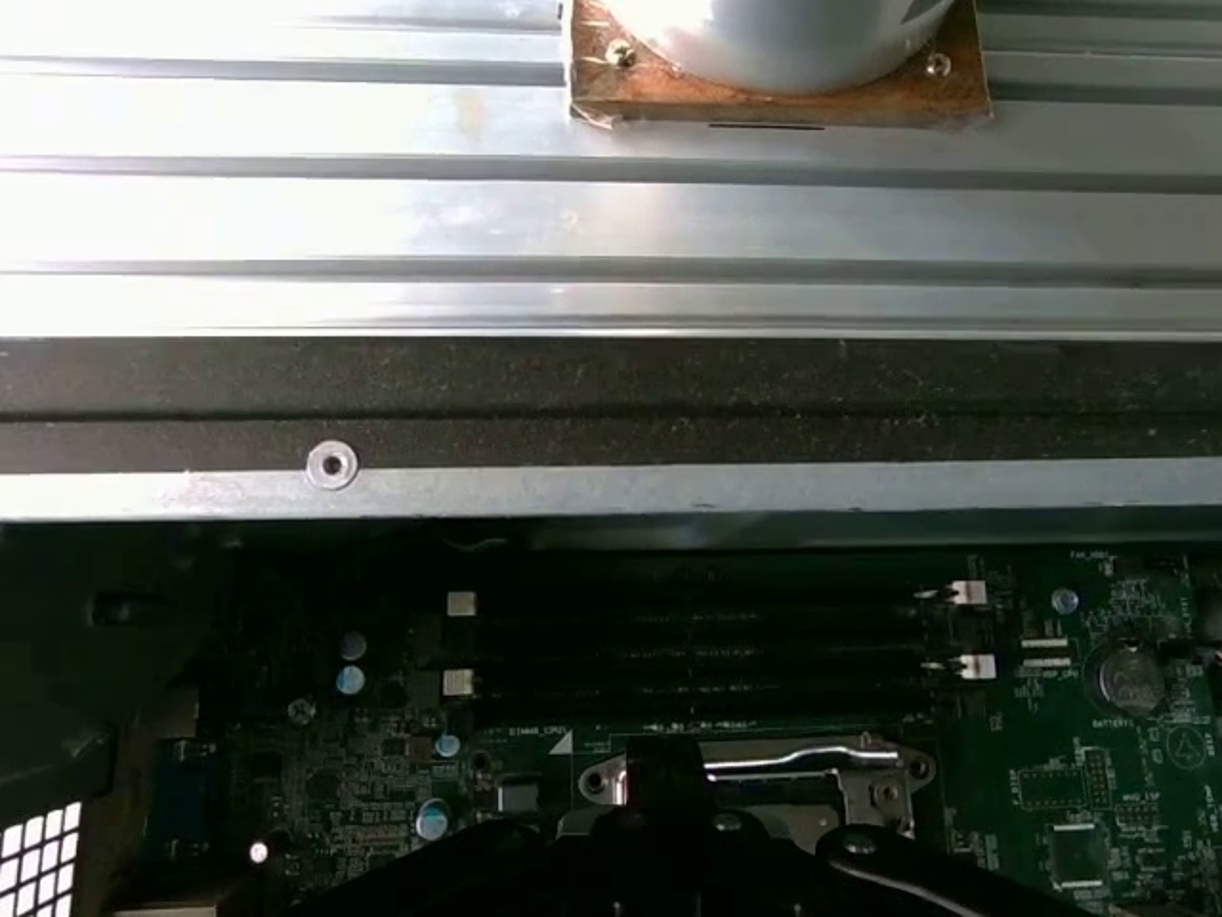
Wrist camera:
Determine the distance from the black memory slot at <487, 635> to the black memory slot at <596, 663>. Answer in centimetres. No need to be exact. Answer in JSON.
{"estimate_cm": 3}
